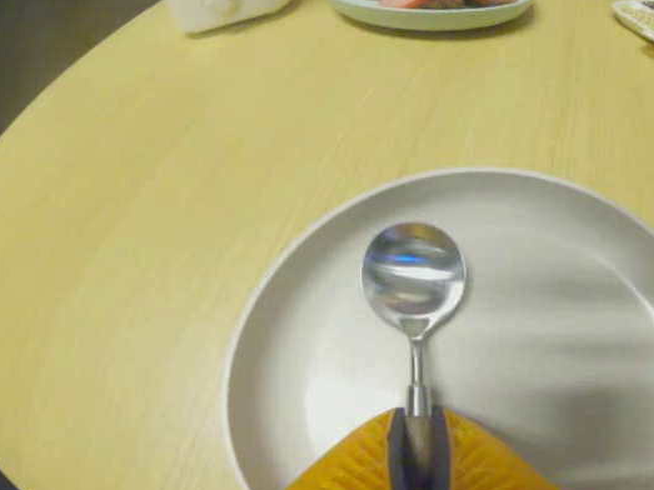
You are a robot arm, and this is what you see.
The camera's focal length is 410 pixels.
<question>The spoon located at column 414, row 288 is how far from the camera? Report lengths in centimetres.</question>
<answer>The camera is separated from the spoon located at column 414, row 288 by 17.4 cm.</answer>
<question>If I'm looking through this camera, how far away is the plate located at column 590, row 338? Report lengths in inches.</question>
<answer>The plate located at column 590, row 338 sits 6.1 in from the camera.</answer>
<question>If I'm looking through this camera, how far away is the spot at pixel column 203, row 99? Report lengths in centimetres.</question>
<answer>The depth of the spot at pixel column 203, row 99 is 32.9 cm.</answer>
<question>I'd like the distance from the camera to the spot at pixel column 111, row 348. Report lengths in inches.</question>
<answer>In this image, the depth of the spot at pixel column 111, row 348 is roughly 8.7 in.</answer>
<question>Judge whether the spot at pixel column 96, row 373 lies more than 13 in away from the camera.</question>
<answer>No</answer>
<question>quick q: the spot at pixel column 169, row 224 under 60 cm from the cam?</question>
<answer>Yes</answer>
